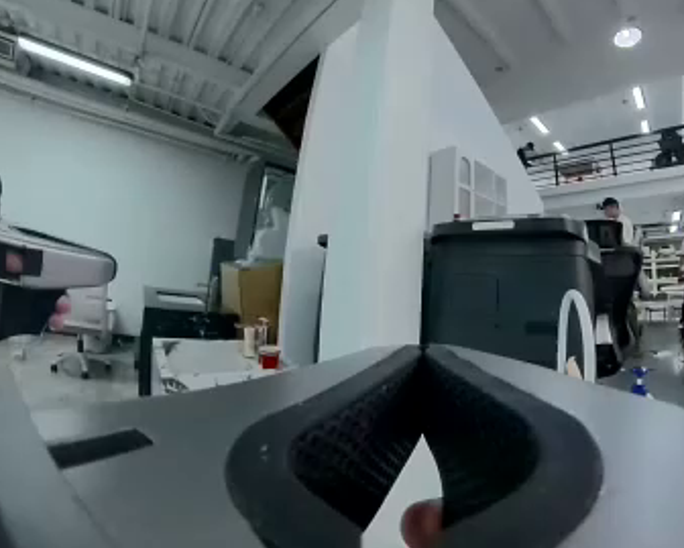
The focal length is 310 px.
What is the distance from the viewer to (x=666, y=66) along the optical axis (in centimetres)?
257.0

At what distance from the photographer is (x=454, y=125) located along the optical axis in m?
2.565

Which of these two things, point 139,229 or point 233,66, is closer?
point 233,66

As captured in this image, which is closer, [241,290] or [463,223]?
[463,223]

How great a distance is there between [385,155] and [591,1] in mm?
5578

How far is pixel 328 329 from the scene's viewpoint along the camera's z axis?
1.014m

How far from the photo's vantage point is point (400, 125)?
3.035ft

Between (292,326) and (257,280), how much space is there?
33.8 centimetres

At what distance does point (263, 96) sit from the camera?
2715 millimetres

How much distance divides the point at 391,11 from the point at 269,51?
1.735 metres

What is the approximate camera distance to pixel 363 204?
0.904 meters

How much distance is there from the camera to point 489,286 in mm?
898

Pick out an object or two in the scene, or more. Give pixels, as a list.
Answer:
- pinkish blob (422, 524)

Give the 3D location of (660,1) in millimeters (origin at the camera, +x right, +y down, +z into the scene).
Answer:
(4785, -4059, 1862)

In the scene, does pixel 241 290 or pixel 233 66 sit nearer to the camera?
pixel 241 290

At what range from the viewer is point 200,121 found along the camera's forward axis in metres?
3.977

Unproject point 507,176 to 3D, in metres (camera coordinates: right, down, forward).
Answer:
(1.883, -1.079, 3.055)

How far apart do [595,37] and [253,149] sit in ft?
20.289
